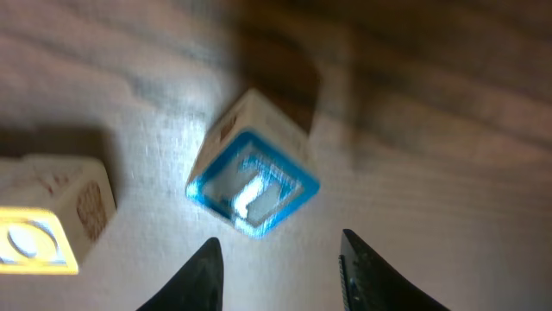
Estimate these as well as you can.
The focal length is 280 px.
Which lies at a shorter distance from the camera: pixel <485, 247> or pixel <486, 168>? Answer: Looks like pixel <486, 168>.
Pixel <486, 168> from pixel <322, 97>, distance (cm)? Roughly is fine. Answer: Looks like 8 cm.
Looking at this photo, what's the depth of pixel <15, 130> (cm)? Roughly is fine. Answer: Around 10 cm.
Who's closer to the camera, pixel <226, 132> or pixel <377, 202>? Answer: I'd say pixel <226, 132>.
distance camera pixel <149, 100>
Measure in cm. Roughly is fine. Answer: It's roughly 10 cm from the lens.
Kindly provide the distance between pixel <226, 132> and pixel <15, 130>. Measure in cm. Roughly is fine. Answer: 8 cm
